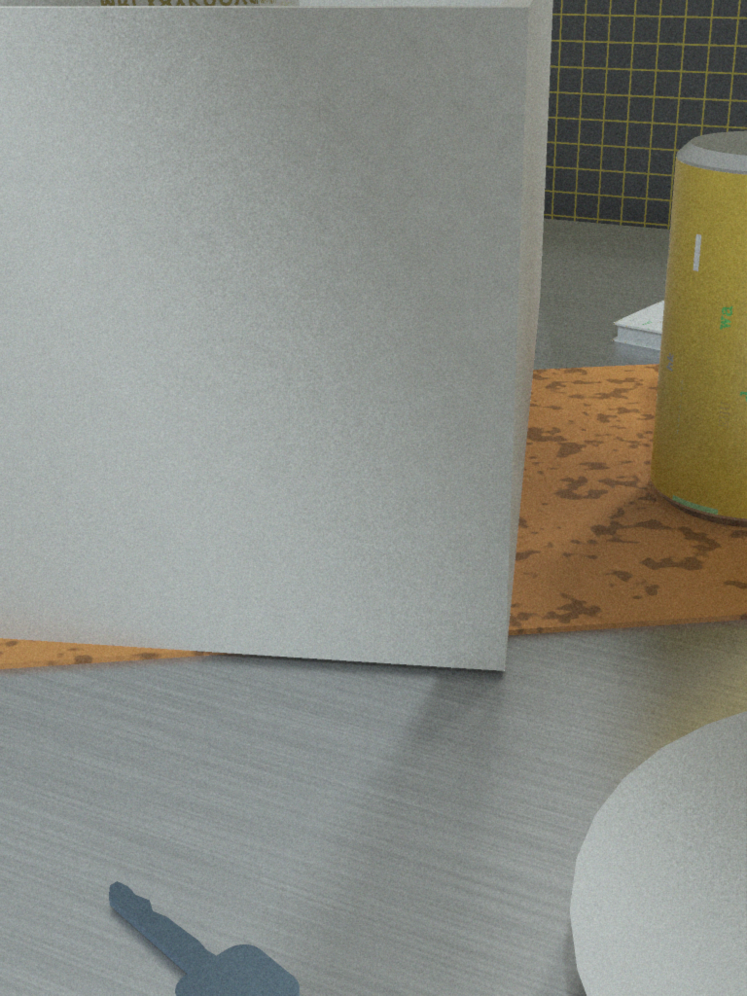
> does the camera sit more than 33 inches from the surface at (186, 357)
Nope
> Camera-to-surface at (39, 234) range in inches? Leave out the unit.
12.9
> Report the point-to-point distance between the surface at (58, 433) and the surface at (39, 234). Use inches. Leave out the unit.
2.1
